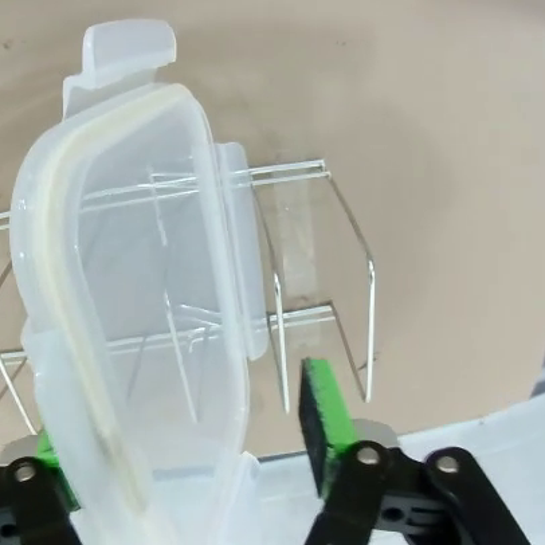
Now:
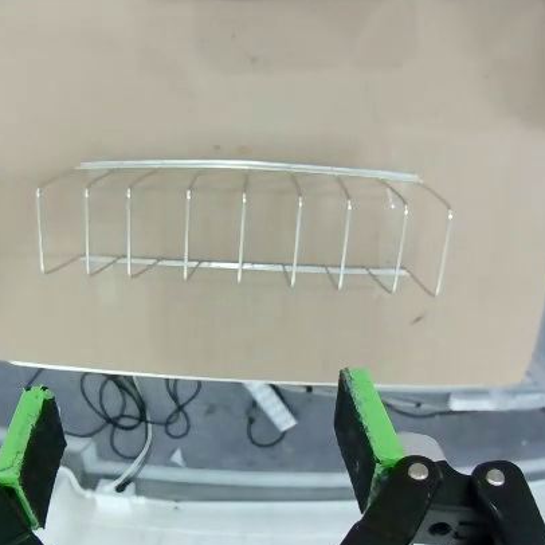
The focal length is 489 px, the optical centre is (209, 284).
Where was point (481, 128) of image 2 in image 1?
[427, 54]
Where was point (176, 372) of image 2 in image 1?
hidden
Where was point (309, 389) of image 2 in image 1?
hidden
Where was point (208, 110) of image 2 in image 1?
out of view
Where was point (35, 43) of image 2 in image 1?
out of view
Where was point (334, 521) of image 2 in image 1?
hidden
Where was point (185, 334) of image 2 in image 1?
hidden
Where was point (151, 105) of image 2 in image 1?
out of view
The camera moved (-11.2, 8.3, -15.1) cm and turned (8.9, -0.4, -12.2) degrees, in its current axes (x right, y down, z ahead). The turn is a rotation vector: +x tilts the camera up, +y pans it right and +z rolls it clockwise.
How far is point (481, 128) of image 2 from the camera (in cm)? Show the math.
In image 1: (427, 54)
Lens distortion: too large to triangulate
Estimated depth ≈ 37.4 cm
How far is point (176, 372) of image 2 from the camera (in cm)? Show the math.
In image 1: hidden, so can't triangulate
Estimated depth ≈ 48.0 cm
